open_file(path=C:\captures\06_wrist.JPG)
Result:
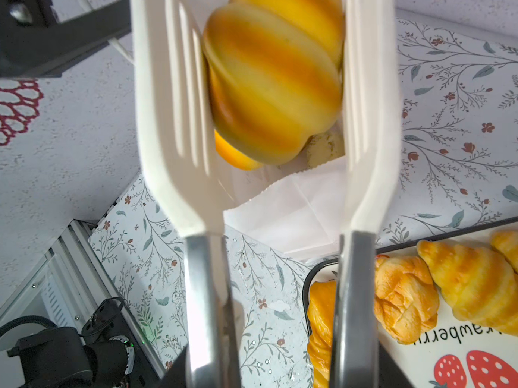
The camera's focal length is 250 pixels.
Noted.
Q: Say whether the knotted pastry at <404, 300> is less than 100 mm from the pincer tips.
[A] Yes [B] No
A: B
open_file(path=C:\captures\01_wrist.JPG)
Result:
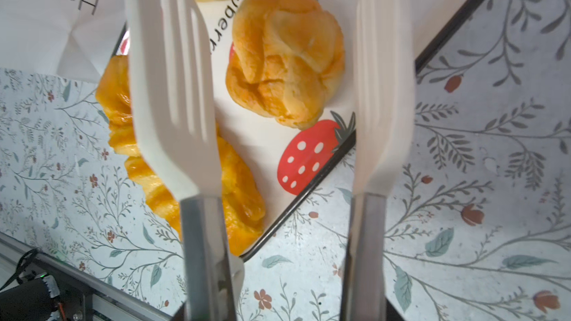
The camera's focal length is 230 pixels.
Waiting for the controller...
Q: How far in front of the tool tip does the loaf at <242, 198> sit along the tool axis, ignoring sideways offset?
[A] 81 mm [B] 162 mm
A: A
